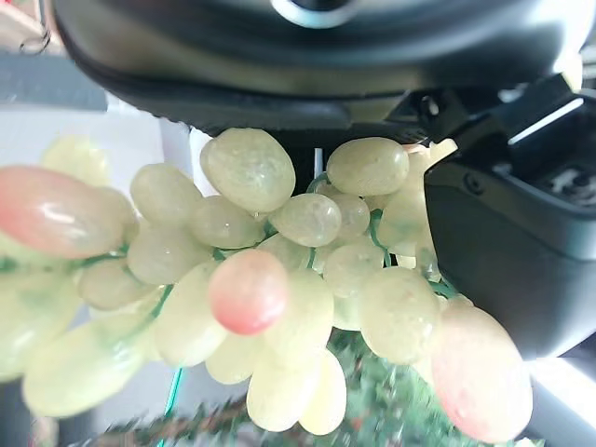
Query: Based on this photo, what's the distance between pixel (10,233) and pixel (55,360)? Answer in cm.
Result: approx. 3.3 cm
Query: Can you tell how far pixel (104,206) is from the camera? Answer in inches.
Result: approx. 3.1 in
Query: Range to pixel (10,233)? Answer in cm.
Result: approx. 6.7 cm
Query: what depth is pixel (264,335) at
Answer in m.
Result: approx. 0.083 m
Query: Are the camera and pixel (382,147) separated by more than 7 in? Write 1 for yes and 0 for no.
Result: 0
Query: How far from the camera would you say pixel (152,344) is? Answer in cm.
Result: approx. 8.5 cm
